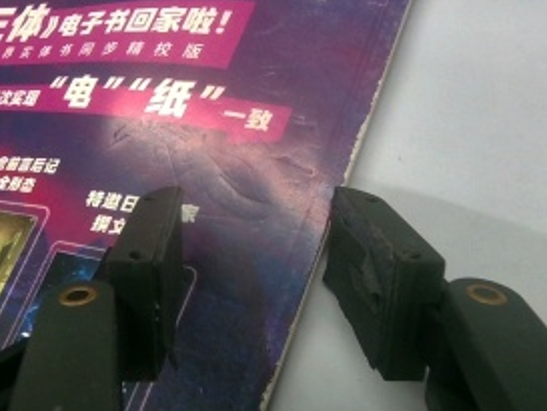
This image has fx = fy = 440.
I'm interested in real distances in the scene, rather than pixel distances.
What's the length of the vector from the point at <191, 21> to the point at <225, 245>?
It comes to 7.4 cm.
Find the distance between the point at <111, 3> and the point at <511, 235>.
14.2 cm
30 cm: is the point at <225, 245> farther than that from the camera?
No
